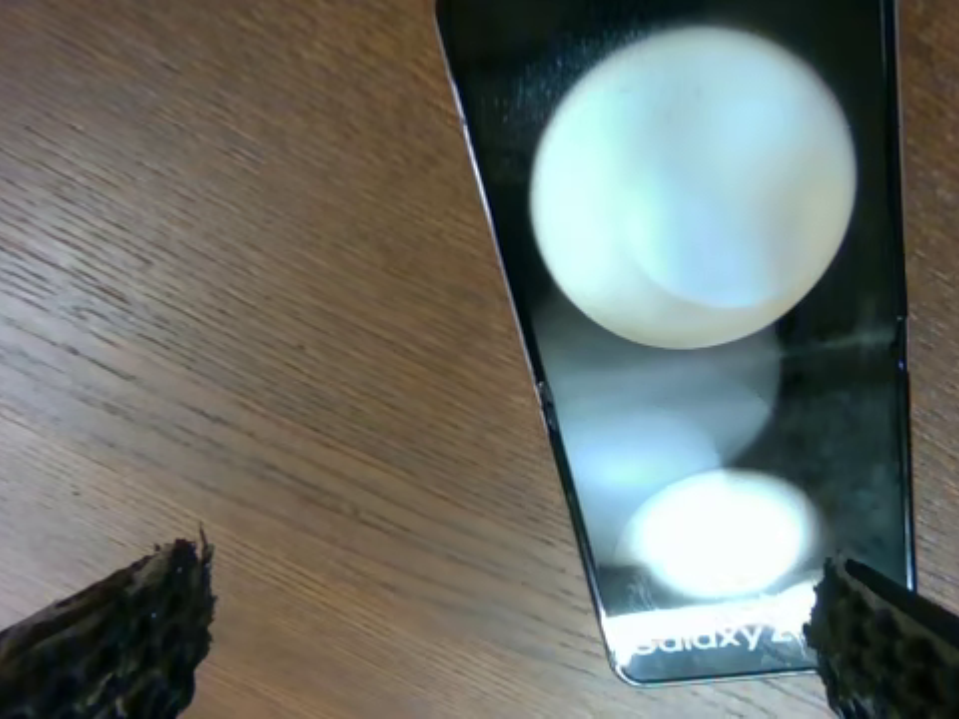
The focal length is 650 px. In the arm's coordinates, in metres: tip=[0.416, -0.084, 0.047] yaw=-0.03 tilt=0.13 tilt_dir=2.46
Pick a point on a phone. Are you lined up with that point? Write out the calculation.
Phone: pixel (724, 300)
Going straight down, the gripper lands at: (543, 434)
Error right in the image ≈ 0.034 m
Error up in the image ≈ 0.032 m
Image right, in the arm's axes = (cos(yaw), sin(yaw)) = (cos(-0.03), sin(-0.03)) = (1.000, -0.030)
Image up, in the arm's axes = (-sin(yaw), cos(yaw)) = (0.030, 1.000)
Move = error right * image right + error up * image up = 0.034 * (1.000, -0.030) + 0.032 * (0.030, 1.000) = (0.035, 0.031) m
New position = tip + move = (0.416, -0.084) + (0.035, 0.031) = (0.451, -0.053) m
Length of the move = sqrt(0.035^2 + 0.031^2) = 0.047 m
Lined up (within 0.02 m)? 0.047 >= 0.02, so no
